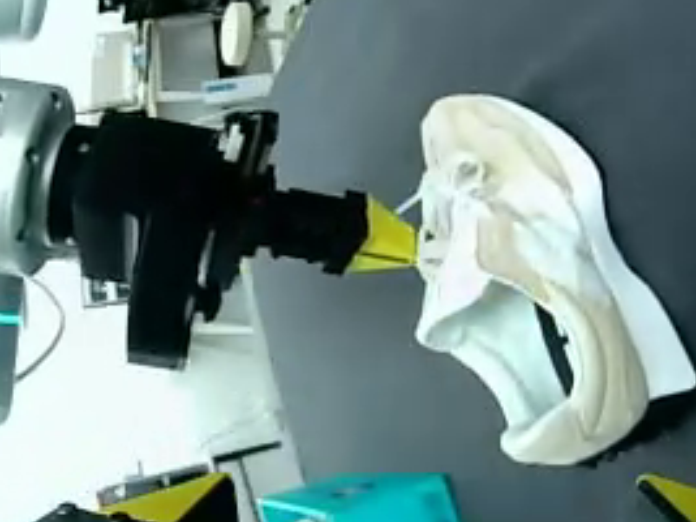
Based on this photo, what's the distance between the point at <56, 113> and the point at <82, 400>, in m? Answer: Roughly 3.165 m.
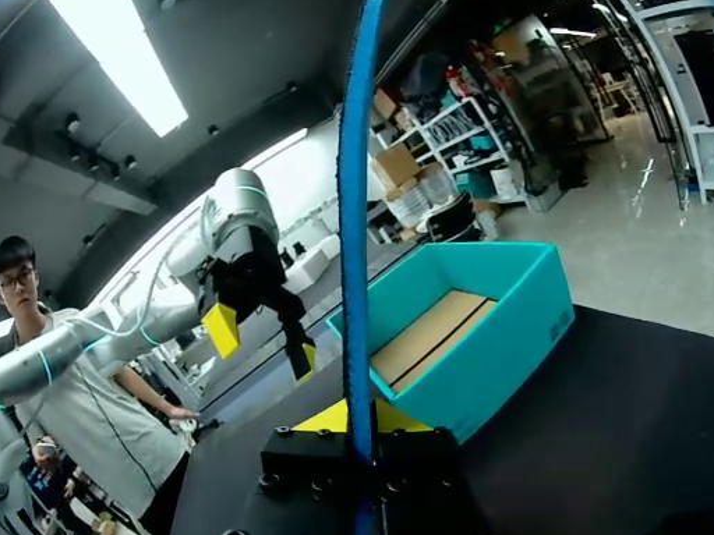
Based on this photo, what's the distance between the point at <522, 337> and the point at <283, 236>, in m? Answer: Roughly 3.847 m.
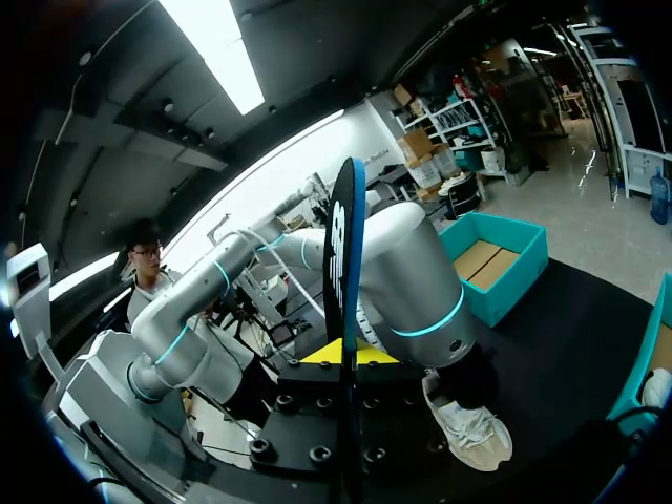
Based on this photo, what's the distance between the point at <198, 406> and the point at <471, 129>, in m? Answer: Roughly 6.239 m.
